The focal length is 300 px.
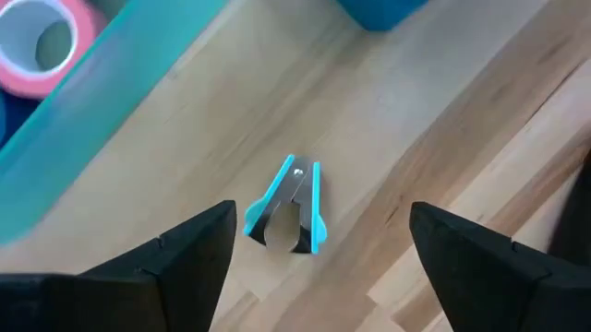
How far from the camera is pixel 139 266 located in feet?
0.202

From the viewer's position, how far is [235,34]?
18.3 centimetres

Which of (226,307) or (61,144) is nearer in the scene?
(61,144)

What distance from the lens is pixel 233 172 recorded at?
18.5cm

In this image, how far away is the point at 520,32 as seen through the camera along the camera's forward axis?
18.6 centimetres

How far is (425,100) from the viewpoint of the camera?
0.611 feet

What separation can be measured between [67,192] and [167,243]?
0.157 m

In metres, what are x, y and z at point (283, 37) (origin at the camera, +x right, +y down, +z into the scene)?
(-0.009, -0.081, 0.183)

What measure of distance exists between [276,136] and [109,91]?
0.091 metres

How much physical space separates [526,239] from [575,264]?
0.115 ft

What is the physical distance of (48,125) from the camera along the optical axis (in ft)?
0.422

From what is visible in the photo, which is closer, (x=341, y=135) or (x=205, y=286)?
(x=205, y=286)

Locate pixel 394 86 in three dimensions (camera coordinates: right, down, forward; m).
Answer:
(0.060, -0.051, 0.185)

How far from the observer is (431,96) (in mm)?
186

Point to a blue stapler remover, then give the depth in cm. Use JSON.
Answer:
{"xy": [298, 181], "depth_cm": 17.7}

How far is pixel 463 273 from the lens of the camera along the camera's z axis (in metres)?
0.078

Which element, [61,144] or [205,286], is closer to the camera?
[205,286]

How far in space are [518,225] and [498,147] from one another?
5.2 centimetres
